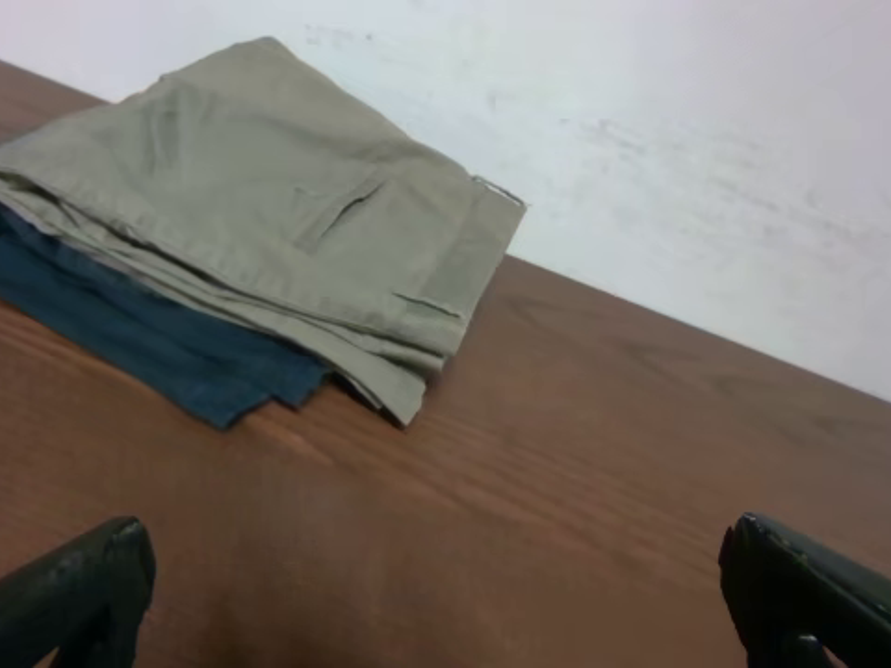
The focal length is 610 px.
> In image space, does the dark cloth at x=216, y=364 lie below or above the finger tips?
Above.
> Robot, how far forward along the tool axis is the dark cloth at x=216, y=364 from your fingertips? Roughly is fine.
21 cm.
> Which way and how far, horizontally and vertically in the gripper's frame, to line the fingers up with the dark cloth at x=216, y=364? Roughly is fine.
Left: 12 cm; down: 8 cm.
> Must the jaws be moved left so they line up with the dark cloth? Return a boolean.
true
